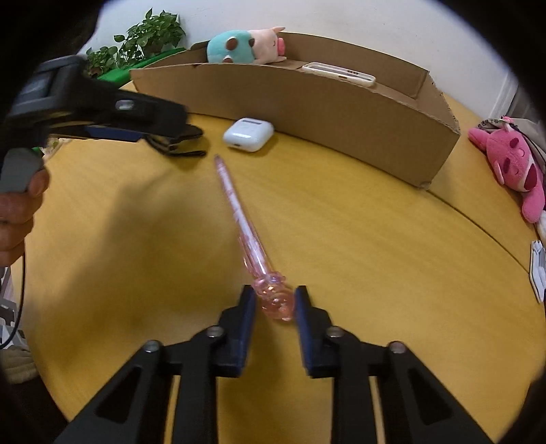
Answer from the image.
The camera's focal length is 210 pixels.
Input: Where along the depth axis is the point at (x=218, y=278), counting from the camera (m)? Roughly is fine.
Output: Its depth is about 0.13 m.
Input: does the point at (x=195, y=294) exceed 0.2 m in distance from the camera
Return a boolean.
Output: False
Input: Can you estimate how far the point at (x=218, y=278) is from the point at (x=285, y=243) (m)? Roughly is fine.
Output: My estimate is 0.05 m.
Input: What depth would a depth sensor at the camera report for the point at (x=297, y=405) (m)? Roughly is fine.
Output: Estimated at 0.09 m.
